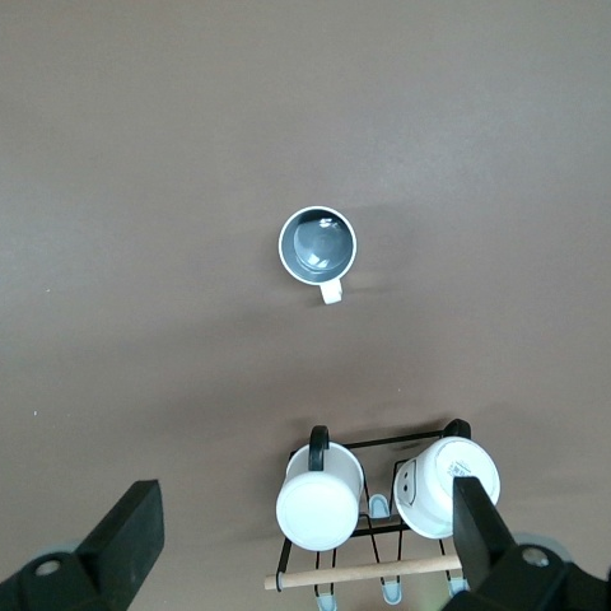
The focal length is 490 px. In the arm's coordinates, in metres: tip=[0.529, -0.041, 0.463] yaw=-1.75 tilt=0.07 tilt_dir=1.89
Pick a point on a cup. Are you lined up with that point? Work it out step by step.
Cup: pixel (318, 241)
Going straight down, the gripper lands at: (350, 302)
Error right in the picture ≈ -0.036 m
Error up in the picture ≈ 0.074 m
Picture right, in the arm's axes = (cos(yaw), sin(yaw)) = (cos(-1.75), sin(-1.75)) = (-0.178, -0.984)
Picture up, in the arm's axes = (-sin(yaw), cos(yaw)) = (0.984, -0.178)
Move = error right × picture right + error up × picture up = -0.036 × (-0.178, -0.984) + 0.074 × (0.984, -0.178) = (0.079, 0.022) m
New position = tip + move = (0.529, -0.041) + (0.079, 0.022) = (0.608, -0.019) m
Distance to move = √(0.079² + 0.022²) = 0.082 m
Lined up (within 0.02 m)? 0.082 ≥ 0.02, so no
